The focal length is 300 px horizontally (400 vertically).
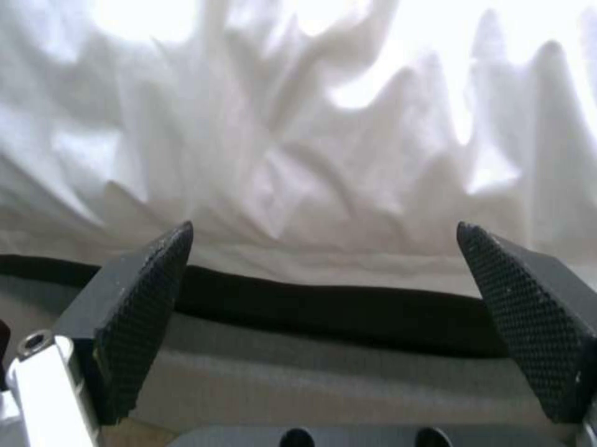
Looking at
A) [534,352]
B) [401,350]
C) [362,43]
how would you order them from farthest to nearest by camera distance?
[401,350] > [362,43] > [534,352]

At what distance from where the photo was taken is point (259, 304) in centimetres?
35.7

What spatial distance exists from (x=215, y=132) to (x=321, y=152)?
0.233ft

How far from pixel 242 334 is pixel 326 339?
107 millimetres

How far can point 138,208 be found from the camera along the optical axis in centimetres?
22.4

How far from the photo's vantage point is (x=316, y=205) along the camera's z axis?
222 mm

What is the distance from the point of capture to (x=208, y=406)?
15.55 inches

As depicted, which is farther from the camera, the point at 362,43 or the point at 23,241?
the point at 23,241

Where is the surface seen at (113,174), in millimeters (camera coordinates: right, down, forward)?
(-134, -26, 212)

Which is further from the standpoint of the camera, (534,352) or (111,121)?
(111,121)

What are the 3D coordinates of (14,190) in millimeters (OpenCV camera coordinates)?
(-221, -20, 228)

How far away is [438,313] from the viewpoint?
1.135 ft

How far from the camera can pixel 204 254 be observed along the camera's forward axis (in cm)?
27.4

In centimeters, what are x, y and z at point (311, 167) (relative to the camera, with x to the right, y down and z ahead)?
(0.8, -3.0, 20.9)

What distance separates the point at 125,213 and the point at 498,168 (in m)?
0.268

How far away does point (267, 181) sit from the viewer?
214 mm

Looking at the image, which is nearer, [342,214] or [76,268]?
[342,214]

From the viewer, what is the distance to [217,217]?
8.98 inches

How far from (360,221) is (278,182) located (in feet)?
0.214

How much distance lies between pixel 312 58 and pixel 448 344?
1.079 ft

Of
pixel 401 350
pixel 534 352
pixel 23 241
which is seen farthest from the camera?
pixel 401 350

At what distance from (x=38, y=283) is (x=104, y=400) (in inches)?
15.50

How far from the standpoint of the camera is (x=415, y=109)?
0.617ft
